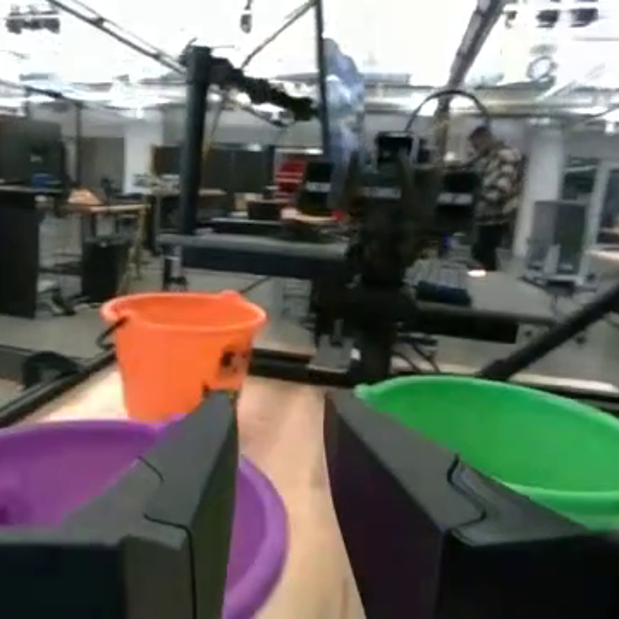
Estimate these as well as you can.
Which side of the fingers is the green basket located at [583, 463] on, and how far over in centimetres? Positive means right.
21.9

Do the fingers need to come up or go down in the wrist cam's view to aim at the green basket?
down

find the forward offset of the green basket from the fingertips along the approach axis
Give it in centimetres.
21.0

